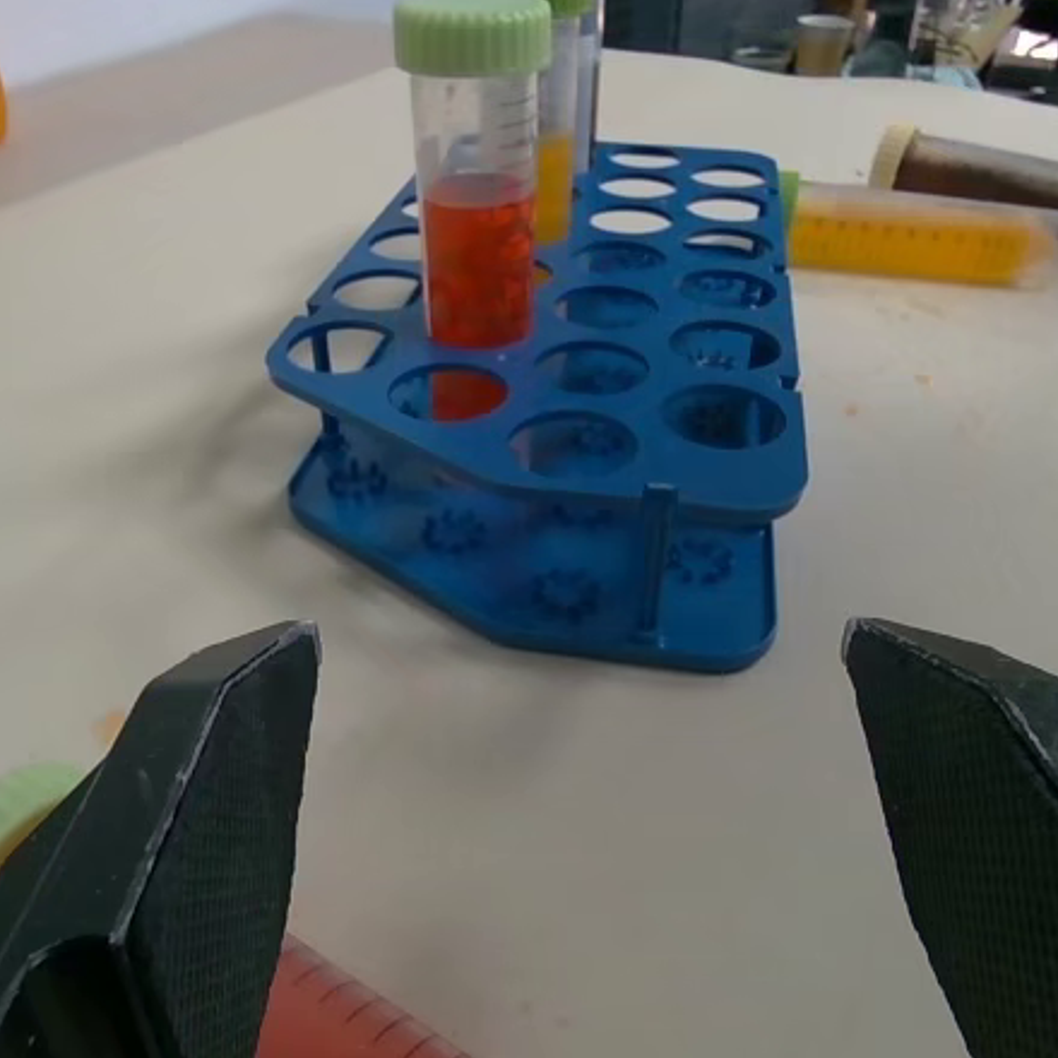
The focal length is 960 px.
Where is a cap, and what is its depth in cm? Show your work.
Location: (450, 32)
Edge pixels: (395, 33), (549, 33)
Apparent size = 549 - 395 = 154 px
True size ~ 3.2 cm
Depth = focal length * true size / apparent size = 960 * 3.2 / 154 = 19.9 cm
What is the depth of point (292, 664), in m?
0.094
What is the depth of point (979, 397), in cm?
31.3
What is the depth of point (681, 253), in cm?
28.8
